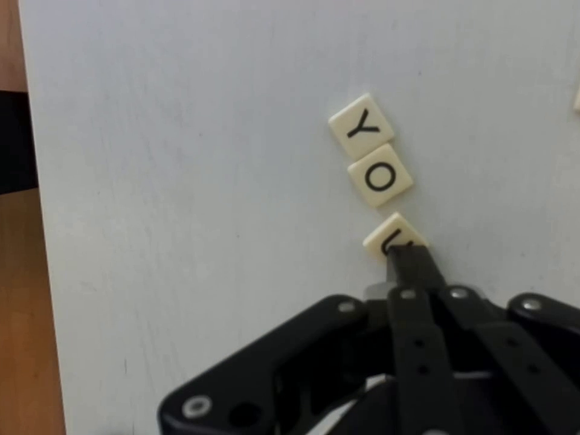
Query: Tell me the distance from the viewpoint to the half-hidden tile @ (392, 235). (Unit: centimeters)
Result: 16.9
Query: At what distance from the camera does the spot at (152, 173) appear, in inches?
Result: 7.5
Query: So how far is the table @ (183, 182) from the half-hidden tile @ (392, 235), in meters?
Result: 0.088
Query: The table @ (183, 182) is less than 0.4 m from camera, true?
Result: yep
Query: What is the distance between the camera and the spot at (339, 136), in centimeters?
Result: 16.5
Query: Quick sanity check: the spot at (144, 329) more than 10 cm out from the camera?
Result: yep
